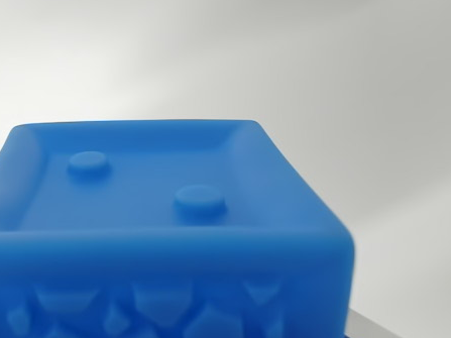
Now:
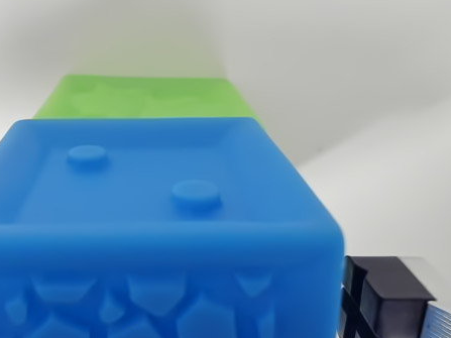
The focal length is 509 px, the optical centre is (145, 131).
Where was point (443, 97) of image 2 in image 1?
hidden
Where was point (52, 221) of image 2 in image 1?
moved
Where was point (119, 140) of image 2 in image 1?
moved
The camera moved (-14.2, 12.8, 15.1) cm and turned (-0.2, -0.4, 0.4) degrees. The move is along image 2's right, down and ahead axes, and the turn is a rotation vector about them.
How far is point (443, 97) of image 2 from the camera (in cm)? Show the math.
In image 1: hidden, so can't triangulate
Estimated depth ≈ 16.2 cm
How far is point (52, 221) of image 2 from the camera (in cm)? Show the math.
In image 1: it moved, so can't triangulate
Estimated depth ≈ 7.2 cm
